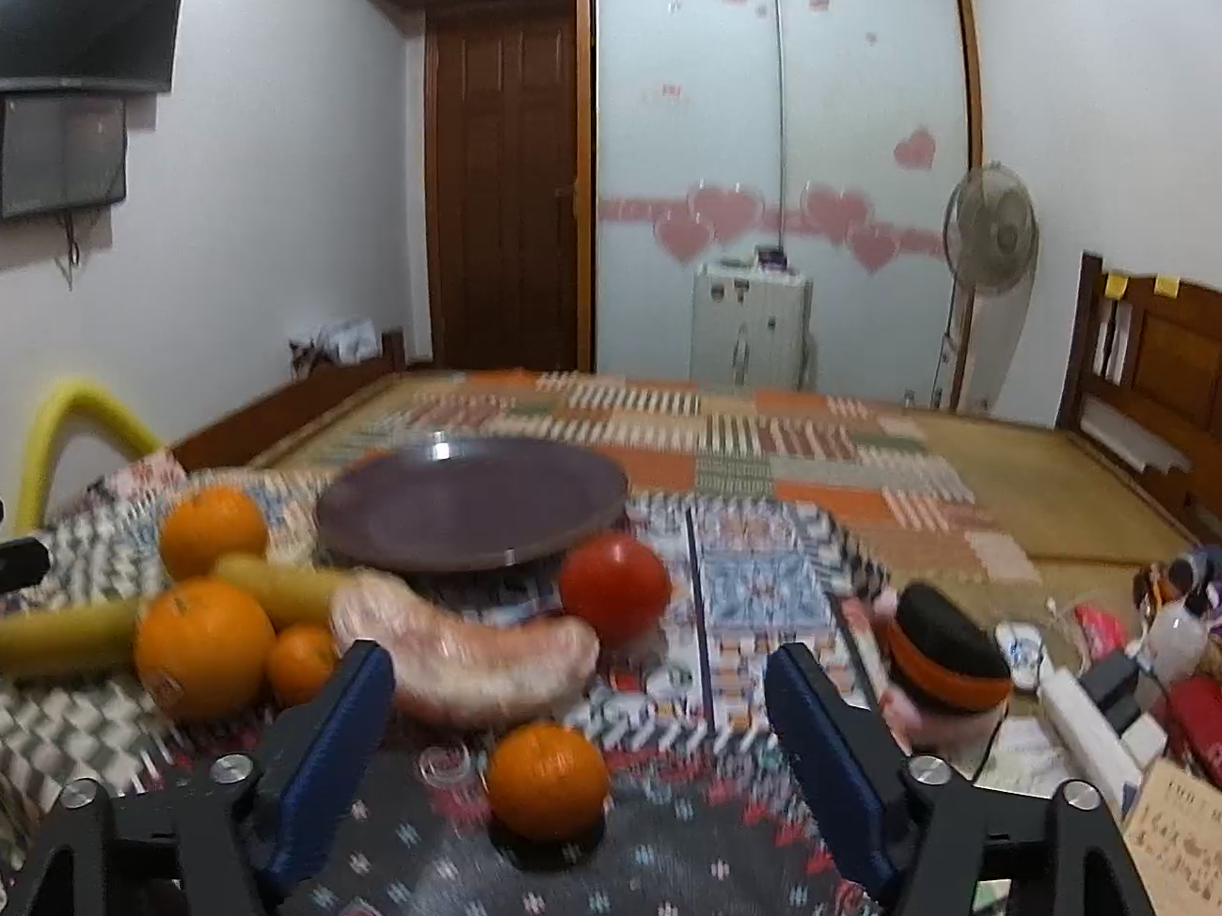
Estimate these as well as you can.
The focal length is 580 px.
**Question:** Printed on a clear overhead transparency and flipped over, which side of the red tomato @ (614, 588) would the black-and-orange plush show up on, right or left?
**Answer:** Left.

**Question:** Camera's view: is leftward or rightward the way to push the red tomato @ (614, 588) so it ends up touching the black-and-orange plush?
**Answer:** Rightward.

